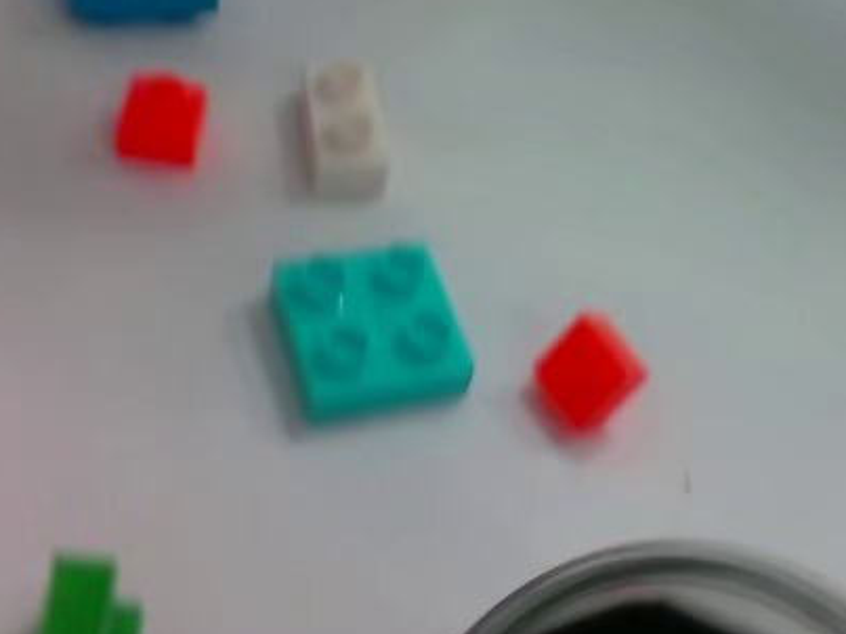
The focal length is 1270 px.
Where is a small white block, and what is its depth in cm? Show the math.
Position in the image: (345, 127)
Edges: (304, 135), (383, 125)
Size in the image = √((383 − 304)² + (135 − 125)²) = 80 px
Physical size ≈ 1.7 cm
Depth = focal length × physical size ÷ size in the image = 1270 × 1.7 ÷ 80 = 27.0 cm
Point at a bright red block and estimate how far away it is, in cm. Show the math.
Position in the image: (588, 370)
Edges: (552, 411), (620, 339)
Size in the image = √((620 − 552)² + (411 − 339)²) = 99 px
Physical size ≈ 2.0 cm
Depth = focal length × physical size ÷ size in the image = 1270 × 2.0 ÷ 99 = 25.7 cm
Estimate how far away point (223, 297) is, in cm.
24.8
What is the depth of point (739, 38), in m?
0.349
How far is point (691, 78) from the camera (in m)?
0.332
